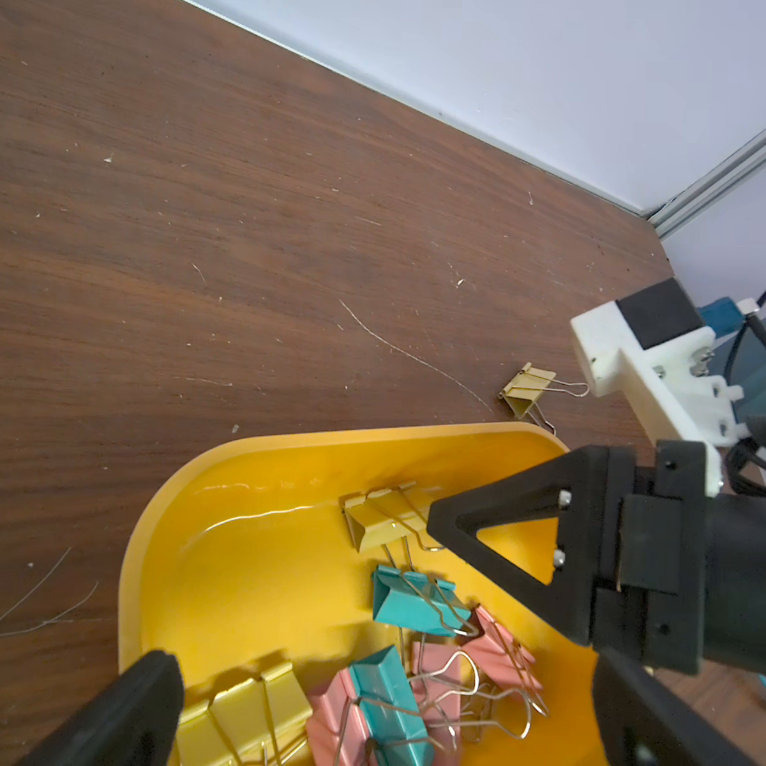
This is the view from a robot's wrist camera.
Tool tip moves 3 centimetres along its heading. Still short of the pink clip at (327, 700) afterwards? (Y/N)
Y.

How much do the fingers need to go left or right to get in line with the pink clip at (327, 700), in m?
0.024 metres to the left, more or less.

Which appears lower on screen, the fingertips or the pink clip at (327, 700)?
In the image, the pink clip at (327, 700) appears lower than the fingertips.

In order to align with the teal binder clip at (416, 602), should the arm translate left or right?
Right, no doubt.

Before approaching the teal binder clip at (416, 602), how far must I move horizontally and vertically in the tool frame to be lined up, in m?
You'd move 0.019 metres to the right and 0.099 metres down.

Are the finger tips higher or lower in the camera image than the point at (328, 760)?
The finger tips are higher in the camera image.

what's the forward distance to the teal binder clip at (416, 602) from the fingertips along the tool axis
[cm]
9.9 centimetres or so.

